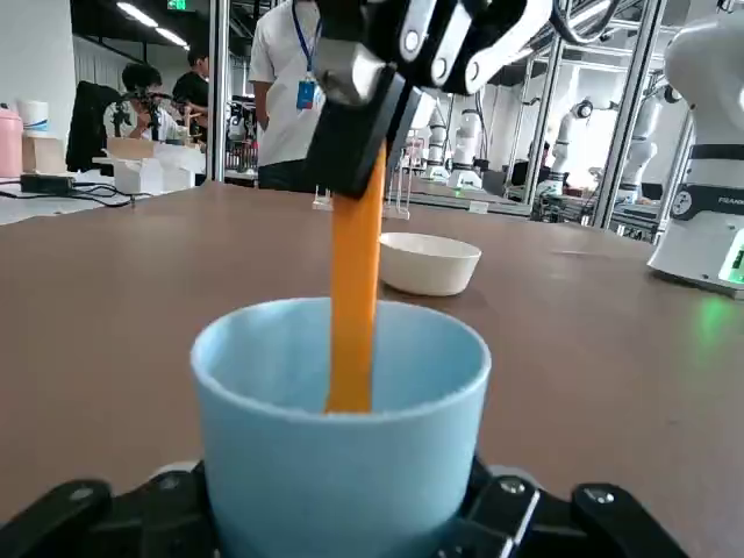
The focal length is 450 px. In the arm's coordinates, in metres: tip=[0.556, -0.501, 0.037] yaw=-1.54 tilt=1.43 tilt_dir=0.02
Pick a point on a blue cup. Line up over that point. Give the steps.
Blue cup: at (338, 430)
Spot straight below the gripper: (350, 431)
Offset right in the picture ≈ -0.001 m
Offset up in the picture ≈ -0.072 m
Picture right, in the arm's axes = (cos(yaw), sin(yaw)) = (cos(-1.54), sin(-1.54)) = (0.031, -1.000)
Picture up, in the arm's axes = (-sin(yaw), cos(yaw)) = (1.000, 0.031)
Move = offset right × picture right + offset up × picture up = -0.001 × (0.031, -1.000) + (-0.072) × (1.000, 0.031) = (-0.072, -0.001) m
Goal = tip + move = (0.556, -0.501) + (-0.072, -0.001) = (0.484, -0.502) m
Distance to move = √((-0.072)² + (-0.001)²) = 0.072 m
Lined up before moving (within 0.02 m)? 0.072 ≥ 0.02, so no
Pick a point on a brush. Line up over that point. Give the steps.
Brush: at (356, 297)
Spot straight below the gripper: (350, 431)
Offset right in the picture ≈ -0.002 m
Offset up in the picture ≈ -0.020 m, ignoring height (the point only appears above the landing spot because of the viewpoint)
Picture right, in the arm's axes = (cos(yaw), sin(yaw)) = (cos(-1.54), sin(-1.54)) = (0.031, -1.000)
Picture up, in the arm's axes = (-sin(yaw), cos(yaw)) = (1.000, 0.031)
Move = offset right × picture right + offset up × picture up = -0.002 × (0.031, -1.000) + (-0.020) × (1.000, 0.031) = (-0.020, 0.001) m
Goal = tip + move = (0.556, -0.501) + (-0.020, 0.001) = (0.536, -0.500) m
Distance to move = √((-0.020)² + 0.001²) = 0.02002 m
Lined up before moving (within 0.02 m)? 0.02002 ≥ 0.02, so no
